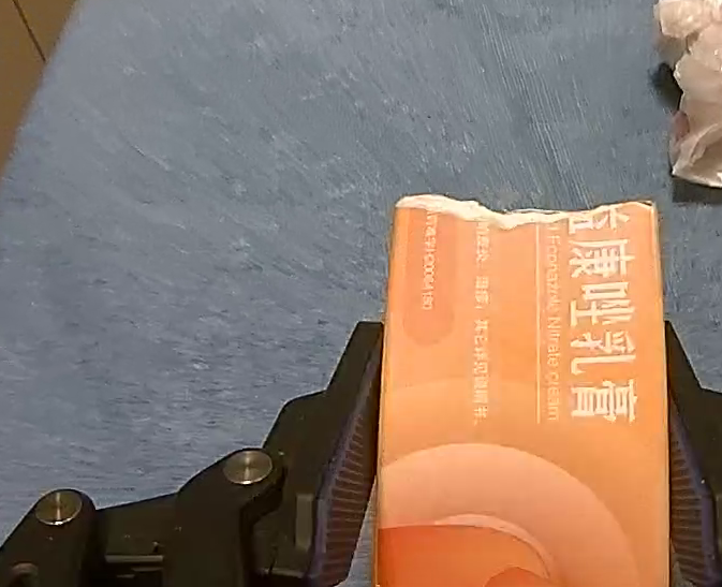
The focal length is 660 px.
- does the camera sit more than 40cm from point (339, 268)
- No.
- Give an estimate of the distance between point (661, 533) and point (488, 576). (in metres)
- It's about 0.027m.
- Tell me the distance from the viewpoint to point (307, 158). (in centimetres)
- Close to 23.2cm.
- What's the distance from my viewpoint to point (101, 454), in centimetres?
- It's about 18.8cm away.
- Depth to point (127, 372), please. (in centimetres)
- Roughly 20.0cm from the viewpoint.
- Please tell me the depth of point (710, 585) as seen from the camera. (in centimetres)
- Depth: 6.7cm.
